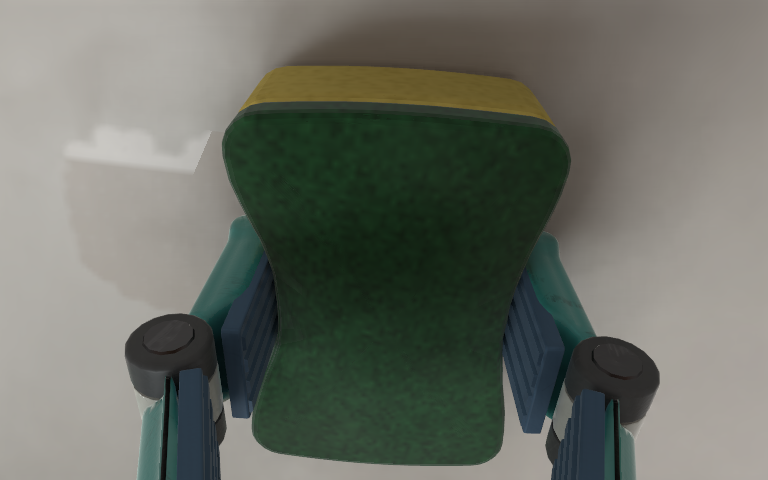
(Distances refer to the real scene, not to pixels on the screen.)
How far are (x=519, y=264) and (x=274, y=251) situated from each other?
5.1 centimetres

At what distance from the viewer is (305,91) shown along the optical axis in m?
0.11

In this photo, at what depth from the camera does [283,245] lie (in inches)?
4.55

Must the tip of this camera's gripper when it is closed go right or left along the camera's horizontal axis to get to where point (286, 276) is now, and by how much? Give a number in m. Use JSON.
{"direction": "left", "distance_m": 0.023}

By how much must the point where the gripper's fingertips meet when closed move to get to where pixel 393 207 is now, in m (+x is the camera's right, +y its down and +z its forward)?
(0.000, -0.018, -0.027)

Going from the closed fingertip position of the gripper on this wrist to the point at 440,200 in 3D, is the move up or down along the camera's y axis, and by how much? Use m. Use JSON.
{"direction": "up", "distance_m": 0.019}

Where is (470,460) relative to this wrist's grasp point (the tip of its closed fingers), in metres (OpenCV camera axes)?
(0.021, 0.046, 0.012)

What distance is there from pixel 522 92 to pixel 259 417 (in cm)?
10.0

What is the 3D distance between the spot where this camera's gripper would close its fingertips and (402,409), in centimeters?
3.0

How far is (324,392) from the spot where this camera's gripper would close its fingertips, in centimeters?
3.0

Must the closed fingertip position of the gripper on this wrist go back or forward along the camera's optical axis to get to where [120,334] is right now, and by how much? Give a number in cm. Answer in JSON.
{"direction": "forward", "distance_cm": 3.6}

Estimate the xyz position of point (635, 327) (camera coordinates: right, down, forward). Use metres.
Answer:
(0.072, 0.025, 0.163)

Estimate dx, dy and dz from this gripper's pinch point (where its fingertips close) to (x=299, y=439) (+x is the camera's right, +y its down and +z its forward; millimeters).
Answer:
(-24, 39, 10)

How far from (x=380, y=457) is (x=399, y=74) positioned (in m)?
0.10

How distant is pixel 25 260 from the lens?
159 mm

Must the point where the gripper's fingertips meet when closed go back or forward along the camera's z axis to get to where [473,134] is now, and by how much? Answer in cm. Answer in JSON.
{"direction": "back", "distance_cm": 3.5}

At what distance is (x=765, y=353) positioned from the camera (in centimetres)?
16.6

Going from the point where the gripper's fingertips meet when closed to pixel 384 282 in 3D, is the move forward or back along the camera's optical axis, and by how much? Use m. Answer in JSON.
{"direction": "back", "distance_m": 0.018}

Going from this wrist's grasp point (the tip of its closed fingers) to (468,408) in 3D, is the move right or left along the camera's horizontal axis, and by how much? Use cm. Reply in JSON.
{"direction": "right", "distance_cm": 1.9}

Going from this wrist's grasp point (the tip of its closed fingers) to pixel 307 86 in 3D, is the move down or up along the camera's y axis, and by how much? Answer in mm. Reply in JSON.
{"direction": "up", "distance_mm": 42}
